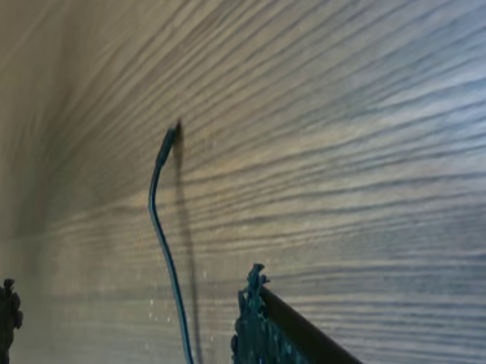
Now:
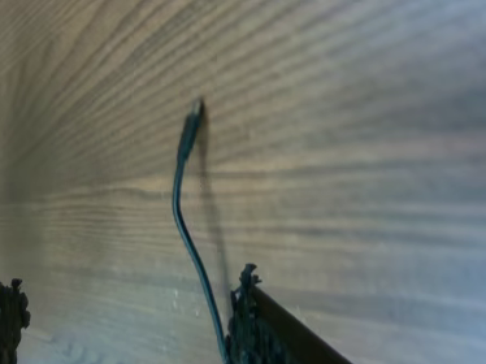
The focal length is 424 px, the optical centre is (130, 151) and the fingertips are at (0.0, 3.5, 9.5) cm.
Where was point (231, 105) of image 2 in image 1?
[200, 122]
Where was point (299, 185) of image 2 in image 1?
[247, 181]
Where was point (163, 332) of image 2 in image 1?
[138, 348]
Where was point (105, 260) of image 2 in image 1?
[95, 282]
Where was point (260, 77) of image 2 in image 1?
[220, 97]
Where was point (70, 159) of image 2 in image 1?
[75, 186]
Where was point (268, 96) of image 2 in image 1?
[225, 111]
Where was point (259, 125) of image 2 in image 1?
[219, 135]
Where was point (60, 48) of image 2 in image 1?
[77, 92]
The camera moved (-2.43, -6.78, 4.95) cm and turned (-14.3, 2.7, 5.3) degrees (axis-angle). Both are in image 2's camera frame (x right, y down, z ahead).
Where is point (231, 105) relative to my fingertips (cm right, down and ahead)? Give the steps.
Match in image 1: (200, 122)
Lens distortion: small
With the camera's turn undone = (200, 122) rotated by (14.3, -2.7, -5.3) degrees = (174, 6)
Shift in y = 6 − 105 = -99 px
Pixels from centre = 6 − 151 = -145 px
Depth = (focal length × move down − pixels from centre × move ahead) ÷ shift = (424 × (-6.78) − (-145) × 4.95) ÷ (-99) = (-2874.72 − (-717.75)) ÷ (-99) = -2156.97 ÷ (-99) = 21.8 cm
Right of the camera = (x − centre x) × depth ÷ focal length = (231 − 130) × 21.8 ÷ 424 = 5.2 cm
Down from the camera = (y − centre y) × depth ÷ focal length = (105 − 151) × 21.8 ÷ 424 = -2.4 cm
Offset = (right, down, depth) − fingertips = (5.2, -2.4, 21.8) − (0.0, 3.5, 9.5) = (5.2, -5.9, 12.3) cm
Between the fingers? no
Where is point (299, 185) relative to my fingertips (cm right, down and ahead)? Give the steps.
Match in image 1: (247, 181)
Lens distortion: small
With the camera's turn undone = (247, 181) rotated by (14.3, -2.7, -5.3) degrees = (225, 65)
Shift in y = 65 − 185 = -120 px
Pixels from centre = 65 − 151 = -86 px
Depth = (focal length × move down − pixels from centre × move ahead) ÷ shift = (424 × (-6.78) − (-86) × 4.95) ÷ (-120) = (-2874.72 − (-425.7)) ÷ (-120) = -2449.02 ÷ (-120) = 20.4 cm
Right of the camera = (x − centre x) × depth ÷ focal length = (299 − 130) × 20.4 ÷ 424 = 8.1 cm
Down from the camera = (y − centre y) × depth ÷ focal length = (185 − 151) × 20.4 ÷ 424 = 1.6 cm
Offset = (right, down, depth) − fingertips = (8.1, 1.6, 20.4) − (0.0, 3.5, 9.5) = (8.1, -1.9, 10.9) cm
Between the fingers? no
